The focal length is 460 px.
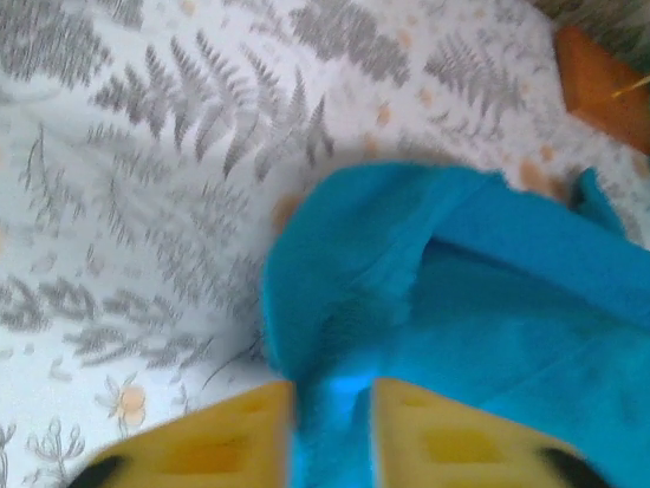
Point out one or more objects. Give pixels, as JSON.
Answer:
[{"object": "shirt", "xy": [499, 305]}]

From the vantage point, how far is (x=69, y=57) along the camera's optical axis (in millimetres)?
243

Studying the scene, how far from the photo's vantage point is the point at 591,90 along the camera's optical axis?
571 millimetres

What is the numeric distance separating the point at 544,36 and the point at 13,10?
0.58m

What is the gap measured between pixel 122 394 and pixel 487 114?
40.4cm

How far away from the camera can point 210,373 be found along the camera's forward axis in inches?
9.49

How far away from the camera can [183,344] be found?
23.7cm

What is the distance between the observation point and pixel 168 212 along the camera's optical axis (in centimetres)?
25.1

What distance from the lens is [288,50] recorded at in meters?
0.33

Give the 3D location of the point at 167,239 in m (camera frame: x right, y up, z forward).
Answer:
(-0.085, 0.003, 0.247)

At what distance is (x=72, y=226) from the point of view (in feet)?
0.73

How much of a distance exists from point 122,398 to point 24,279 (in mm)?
70

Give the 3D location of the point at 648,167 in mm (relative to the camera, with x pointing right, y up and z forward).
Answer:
(465, 110, 654)

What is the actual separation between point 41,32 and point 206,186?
0.380ft

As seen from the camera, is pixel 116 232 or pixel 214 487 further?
pixel 116 232

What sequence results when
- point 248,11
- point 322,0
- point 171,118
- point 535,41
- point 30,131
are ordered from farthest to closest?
point 535,41, point 322,0, point 248,11, point 171,118, point 30,131

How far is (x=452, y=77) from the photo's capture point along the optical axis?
0.44m

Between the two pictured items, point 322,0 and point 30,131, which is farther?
point 322,0
